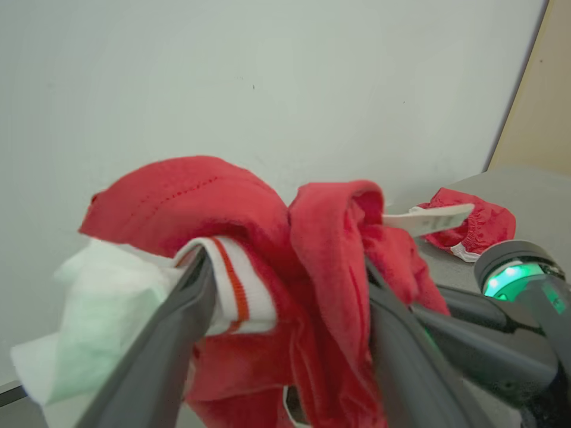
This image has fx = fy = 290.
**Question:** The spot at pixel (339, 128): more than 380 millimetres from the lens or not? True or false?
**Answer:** True.

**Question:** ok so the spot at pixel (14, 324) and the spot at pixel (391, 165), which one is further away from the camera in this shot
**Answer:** spot at pixel (391, 165)

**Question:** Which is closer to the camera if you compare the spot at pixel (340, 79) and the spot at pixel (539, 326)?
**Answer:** spot at pixel (539, 326)

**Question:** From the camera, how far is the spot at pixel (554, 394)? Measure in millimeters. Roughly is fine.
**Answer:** 103

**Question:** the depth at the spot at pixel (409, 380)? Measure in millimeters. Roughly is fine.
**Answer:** 63

